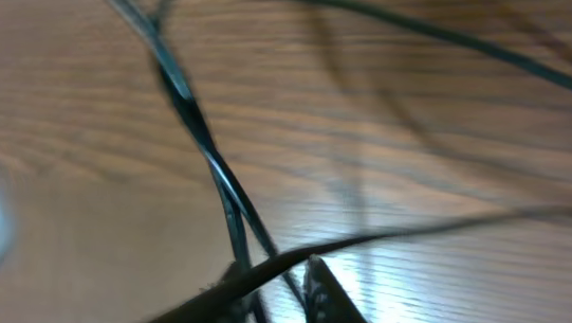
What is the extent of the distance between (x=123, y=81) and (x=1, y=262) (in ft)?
0.70

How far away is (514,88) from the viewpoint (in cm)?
16.8

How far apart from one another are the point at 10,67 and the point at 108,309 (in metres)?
0.22

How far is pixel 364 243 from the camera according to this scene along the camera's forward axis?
19.4cm

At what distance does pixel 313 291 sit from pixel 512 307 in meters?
0.15

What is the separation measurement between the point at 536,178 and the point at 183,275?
21.5cm

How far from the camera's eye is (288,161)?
0.20 m

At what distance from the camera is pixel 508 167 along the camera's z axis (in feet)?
0.56

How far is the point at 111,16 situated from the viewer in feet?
0.79

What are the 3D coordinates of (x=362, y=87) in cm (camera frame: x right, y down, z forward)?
(4.1, -4.0, 19.0)

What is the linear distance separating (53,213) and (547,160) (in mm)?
334

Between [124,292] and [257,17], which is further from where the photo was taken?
[124,292]

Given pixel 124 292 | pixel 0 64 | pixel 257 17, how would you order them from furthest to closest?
pixel 0 64
pixel 124 292
pixel 257 17

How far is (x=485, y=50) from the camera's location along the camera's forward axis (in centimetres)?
17.1

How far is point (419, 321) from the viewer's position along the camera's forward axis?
0.614ft

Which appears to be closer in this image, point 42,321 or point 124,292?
point 124,292

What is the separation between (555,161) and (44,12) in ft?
1.14

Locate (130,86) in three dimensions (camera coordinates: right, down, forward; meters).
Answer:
(-0.110, -0.053, 0.239)

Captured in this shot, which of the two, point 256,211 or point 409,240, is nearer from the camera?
point 409,240

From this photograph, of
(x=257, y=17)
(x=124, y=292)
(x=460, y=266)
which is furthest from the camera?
(x=124, y=292)

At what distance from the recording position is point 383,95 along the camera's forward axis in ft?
0.61

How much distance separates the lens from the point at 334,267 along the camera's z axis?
0.657 ft

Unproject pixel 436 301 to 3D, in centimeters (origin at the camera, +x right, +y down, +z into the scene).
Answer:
(8.0, 7.5, 18.4)
